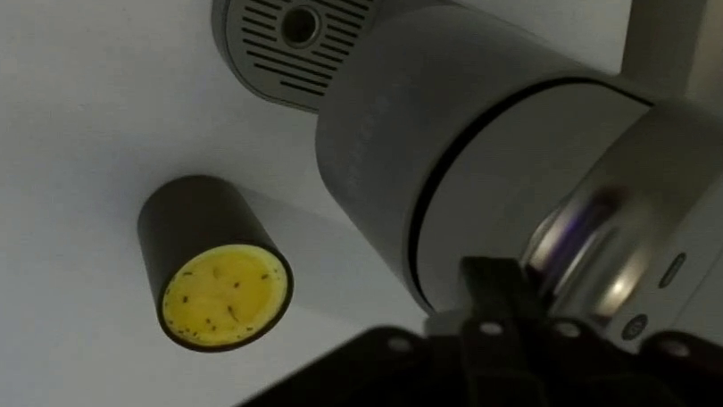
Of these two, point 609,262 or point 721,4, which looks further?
point 721,4

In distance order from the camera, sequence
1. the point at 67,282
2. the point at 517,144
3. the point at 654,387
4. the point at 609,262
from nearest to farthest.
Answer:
the point at 654,387
the point at 609,262
the point at 517,144
the point at 67,282

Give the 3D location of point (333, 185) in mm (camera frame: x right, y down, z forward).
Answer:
(-13, -8, 300)

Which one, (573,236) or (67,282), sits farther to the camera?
(67,282)

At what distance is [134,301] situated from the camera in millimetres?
531

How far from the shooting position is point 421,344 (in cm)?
12.1

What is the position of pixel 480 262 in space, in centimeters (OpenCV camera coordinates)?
(3.0, 1.5, 16.2)

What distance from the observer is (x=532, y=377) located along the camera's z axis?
0.102 m

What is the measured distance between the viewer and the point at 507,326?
5.00 inches

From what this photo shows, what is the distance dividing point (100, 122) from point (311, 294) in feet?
0.800

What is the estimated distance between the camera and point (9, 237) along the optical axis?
0.465m

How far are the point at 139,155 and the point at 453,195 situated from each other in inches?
12.68

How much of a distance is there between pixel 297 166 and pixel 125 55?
15.6cm

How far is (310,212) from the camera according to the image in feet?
1.846

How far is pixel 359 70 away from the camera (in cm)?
28.7

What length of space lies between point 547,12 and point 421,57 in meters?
0.347

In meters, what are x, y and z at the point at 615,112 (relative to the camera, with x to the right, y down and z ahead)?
(0.083, -0.030, 0.213)

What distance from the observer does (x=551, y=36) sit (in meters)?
0.580

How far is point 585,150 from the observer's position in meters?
0.202

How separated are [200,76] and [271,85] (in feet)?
0.164

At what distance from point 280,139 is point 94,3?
162mm

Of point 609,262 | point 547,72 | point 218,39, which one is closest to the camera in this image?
point 609,262

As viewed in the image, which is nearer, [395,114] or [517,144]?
[517,144]
